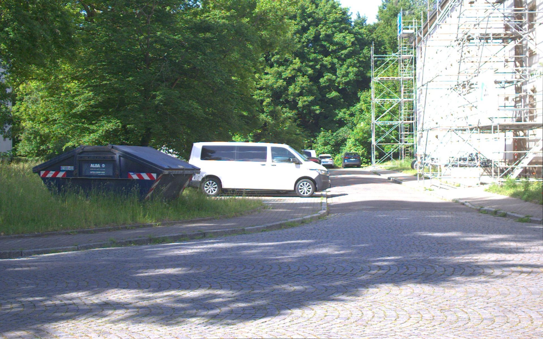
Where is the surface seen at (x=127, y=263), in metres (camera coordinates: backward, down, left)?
(-13.10, 1.32, 1.93)

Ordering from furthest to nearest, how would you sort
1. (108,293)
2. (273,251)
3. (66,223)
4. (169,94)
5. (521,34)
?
(169,94) → (521,34) → (66,223) → (273,251) → (108,293)

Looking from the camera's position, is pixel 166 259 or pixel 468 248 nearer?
pixel 166 259

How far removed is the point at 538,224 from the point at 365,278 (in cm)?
1107

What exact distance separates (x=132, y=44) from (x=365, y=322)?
4154cm

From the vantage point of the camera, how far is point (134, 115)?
53457 mm

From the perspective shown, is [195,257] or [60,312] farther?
[195,257]

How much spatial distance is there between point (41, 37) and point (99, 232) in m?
19.4

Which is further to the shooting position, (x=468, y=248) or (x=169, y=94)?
(x=169, y=94)

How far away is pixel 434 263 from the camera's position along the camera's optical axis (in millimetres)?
12736

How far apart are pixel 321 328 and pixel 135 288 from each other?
3.10 m

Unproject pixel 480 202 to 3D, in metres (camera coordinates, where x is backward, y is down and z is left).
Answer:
(-28.84, 1.09, -6.26)

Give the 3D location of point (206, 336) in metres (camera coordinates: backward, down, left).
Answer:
(-8.02, 1.40, 0.52)

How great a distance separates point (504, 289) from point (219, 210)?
12.6 meters

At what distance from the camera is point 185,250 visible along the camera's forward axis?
15.2 metres

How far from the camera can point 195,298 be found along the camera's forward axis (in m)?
10.0

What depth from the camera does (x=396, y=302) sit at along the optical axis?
9.74 m

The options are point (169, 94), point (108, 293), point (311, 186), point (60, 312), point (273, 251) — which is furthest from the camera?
point (169, 94)

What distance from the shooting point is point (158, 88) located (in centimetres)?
5151

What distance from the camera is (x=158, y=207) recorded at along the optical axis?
21.1m

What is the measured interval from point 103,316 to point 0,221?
34.2 feet

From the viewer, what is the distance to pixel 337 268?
1216 cm

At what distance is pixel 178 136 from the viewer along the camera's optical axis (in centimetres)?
5266
